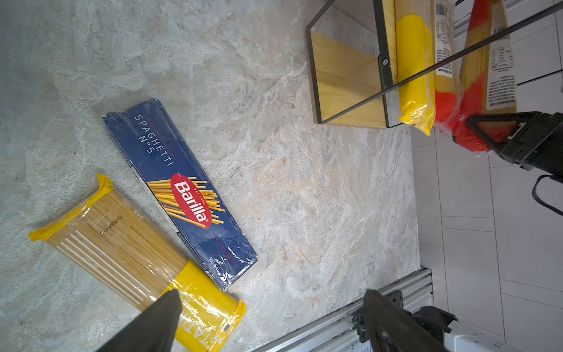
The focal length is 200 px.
Could you check if the red-ended pack at [471, 100] is closer to the camera than 70 centimetres?
Yes
Can you tell me whether the spot at pixel [198, 340] or the spot at pixel [209, 18] is closer to the camera?
The spot at pixel [198, 340]
What's the range from the camera to the spot at pixel [111, 232] in centimetres? Roughly is fine. Write numbers in words.
Twenty-four centimetres
Less than 20 centimetres from the camera: is that where the spot at pixel [231, 255] is?
No
